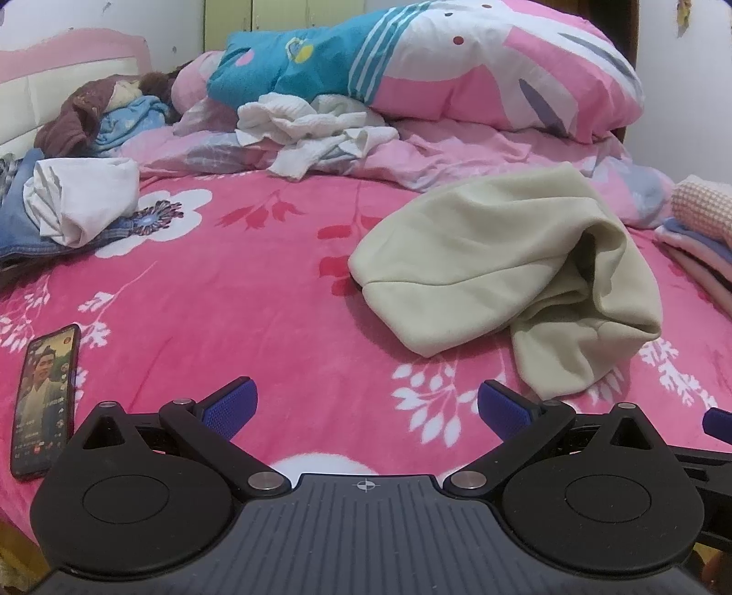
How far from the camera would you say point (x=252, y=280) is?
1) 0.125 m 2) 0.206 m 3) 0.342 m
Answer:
3
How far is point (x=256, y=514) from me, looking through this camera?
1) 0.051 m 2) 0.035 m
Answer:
1
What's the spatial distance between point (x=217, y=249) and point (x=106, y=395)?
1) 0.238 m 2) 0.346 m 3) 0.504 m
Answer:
1
